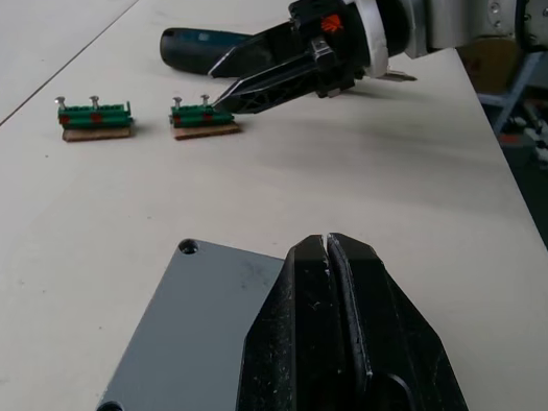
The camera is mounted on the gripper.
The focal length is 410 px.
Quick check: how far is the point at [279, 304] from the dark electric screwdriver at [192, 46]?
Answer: About 328 mm apart.
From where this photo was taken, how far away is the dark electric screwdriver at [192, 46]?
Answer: That's 352 mm.
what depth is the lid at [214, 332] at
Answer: Roughly 140 mm.
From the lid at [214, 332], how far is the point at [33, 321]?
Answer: Roughly 107 mm in a straight line.
